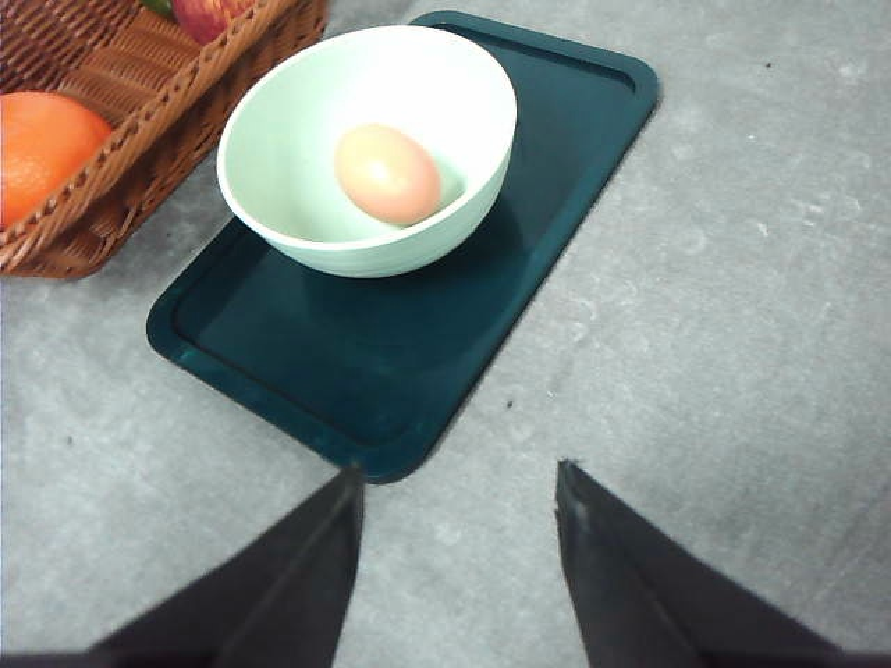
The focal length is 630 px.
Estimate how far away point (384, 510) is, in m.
0.257
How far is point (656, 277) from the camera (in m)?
0.289
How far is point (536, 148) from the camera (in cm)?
33.3
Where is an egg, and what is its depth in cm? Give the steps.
Position in the image: (387, 174)
Opposite edges: (337, 149), (439, 200)
Apparent span = sqrt((439 - 337)**2 + (200 - 149)**2) = 114 px
True span ~ 5.4 cm
Depth = focal length * true span / apparent span = 630 * 5.4 / 114 = 29.8 cm
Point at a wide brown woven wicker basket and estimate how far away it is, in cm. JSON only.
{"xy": [164, 89], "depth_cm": 30.4}
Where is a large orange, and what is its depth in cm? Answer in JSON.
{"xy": [50, 132], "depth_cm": 30.2}
